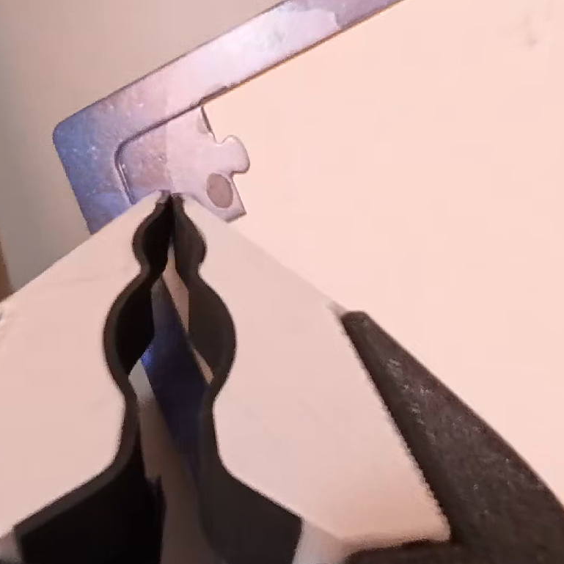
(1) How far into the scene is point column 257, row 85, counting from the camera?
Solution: 6 in
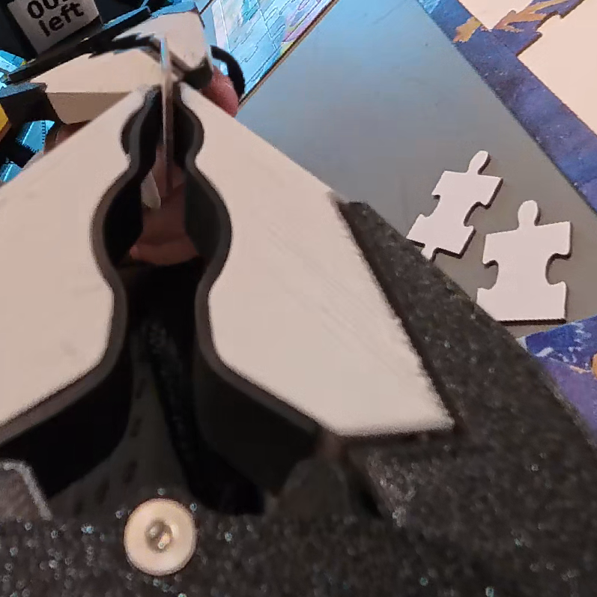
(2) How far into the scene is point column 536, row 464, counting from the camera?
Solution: 3 in
